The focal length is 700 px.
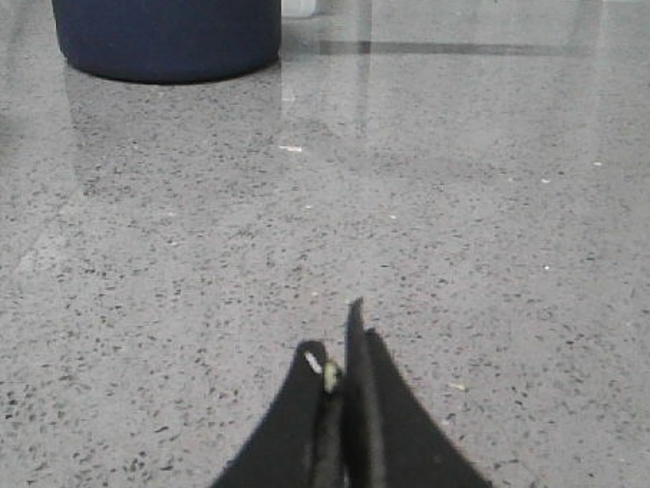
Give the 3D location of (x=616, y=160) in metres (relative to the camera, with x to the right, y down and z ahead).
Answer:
(0.152, -0.044, 0.365)

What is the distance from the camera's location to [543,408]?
0.699ft

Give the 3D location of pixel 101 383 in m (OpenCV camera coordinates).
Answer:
(-0.068, 0.042, 0.220)

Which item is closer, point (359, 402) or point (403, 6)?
point (359, 402)

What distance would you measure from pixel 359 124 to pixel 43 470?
264 millimetres

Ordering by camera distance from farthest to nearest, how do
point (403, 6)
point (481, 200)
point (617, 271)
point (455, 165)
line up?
point (403, 6)
point (455, 165)
point (481, 200)
point (617, 271)

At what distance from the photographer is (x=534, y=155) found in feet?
1.211

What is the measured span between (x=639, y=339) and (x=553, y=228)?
7.4cm

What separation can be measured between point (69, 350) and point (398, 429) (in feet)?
0.571

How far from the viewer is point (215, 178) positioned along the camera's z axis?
1.121 feet

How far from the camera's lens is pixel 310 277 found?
0.883ft

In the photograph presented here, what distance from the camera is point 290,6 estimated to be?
632 mm

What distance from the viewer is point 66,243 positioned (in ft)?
0.948

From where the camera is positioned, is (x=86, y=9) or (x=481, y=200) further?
(x=86, y=9)

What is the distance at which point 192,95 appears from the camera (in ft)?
1.444

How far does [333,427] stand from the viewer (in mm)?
91

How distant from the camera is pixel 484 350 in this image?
9.22 inches

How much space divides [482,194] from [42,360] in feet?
0.662

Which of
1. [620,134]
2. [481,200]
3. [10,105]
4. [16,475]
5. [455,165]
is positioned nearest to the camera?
[16,475]

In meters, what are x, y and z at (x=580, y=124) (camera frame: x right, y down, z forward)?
(0.150, -0.070, 0.408)

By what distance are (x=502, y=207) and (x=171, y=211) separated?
149 mm

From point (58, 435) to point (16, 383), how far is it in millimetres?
29

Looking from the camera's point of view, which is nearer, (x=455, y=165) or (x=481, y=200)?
(x=481, y=200)
